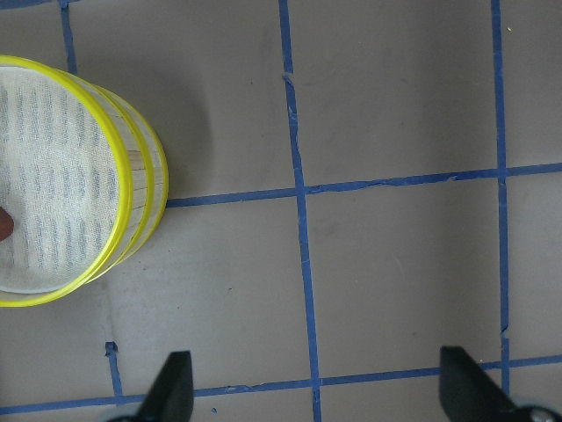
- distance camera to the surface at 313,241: 482 millimeters
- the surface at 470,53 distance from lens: 457 millimeters
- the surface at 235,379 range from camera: 502 millimeters
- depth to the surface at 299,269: 486 millimeters
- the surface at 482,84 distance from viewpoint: 461 millimeters
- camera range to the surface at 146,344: 495 millimeters
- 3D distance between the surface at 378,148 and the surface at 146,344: 365 millimeters
